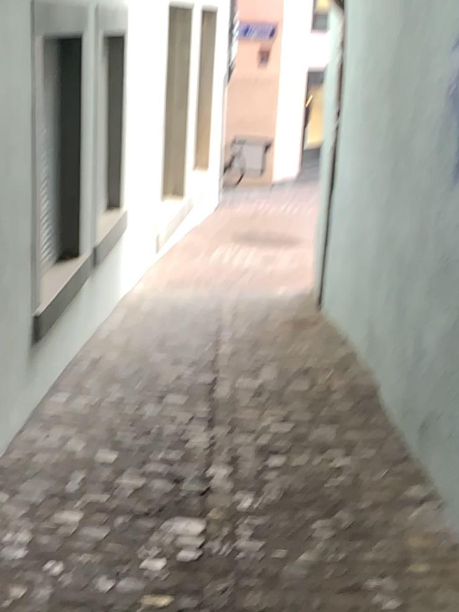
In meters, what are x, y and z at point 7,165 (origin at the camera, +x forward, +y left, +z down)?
(3.84, 0.86, -0.55)

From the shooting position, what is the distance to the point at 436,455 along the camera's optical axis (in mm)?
3852

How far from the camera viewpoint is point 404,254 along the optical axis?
4594 mm

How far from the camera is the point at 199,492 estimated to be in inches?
150

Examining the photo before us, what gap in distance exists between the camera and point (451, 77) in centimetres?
390

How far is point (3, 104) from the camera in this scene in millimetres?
3742

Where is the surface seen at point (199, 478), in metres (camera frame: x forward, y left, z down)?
(3.94, 0.12, 0.69)

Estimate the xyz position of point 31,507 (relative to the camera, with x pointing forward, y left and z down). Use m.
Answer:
(3.57, 0.72, 0.73)

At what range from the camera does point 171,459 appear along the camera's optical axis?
411 centimetres

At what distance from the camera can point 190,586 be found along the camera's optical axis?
3.12 meters

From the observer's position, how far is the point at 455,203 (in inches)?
149

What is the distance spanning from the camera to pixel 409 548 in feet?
11.2
